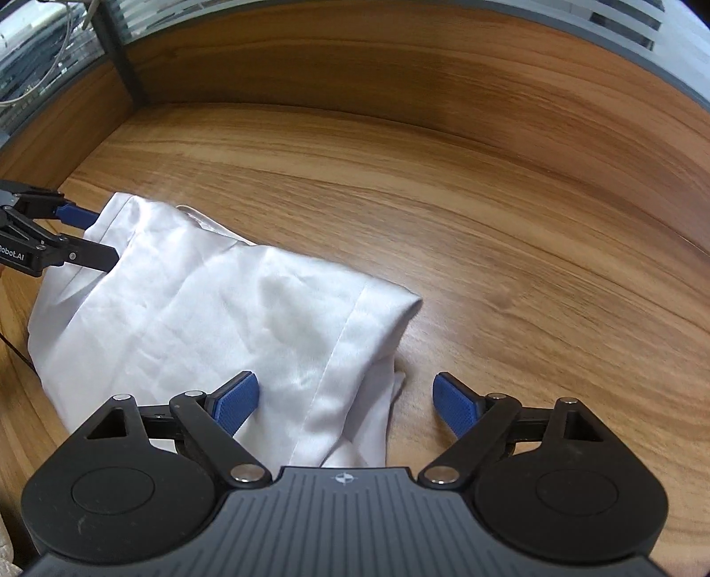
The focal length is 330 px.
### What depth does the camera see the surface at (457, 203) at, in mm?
201 millimetres

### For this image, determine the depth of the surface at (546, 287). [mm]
162 millimetres

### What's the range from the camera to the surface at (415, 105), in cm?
24.4 centimetres

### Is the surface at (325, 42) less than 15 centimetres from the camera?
no

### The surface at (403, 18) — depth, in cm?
17.9 centimetres

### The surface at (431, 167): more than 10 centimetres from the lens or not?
yes

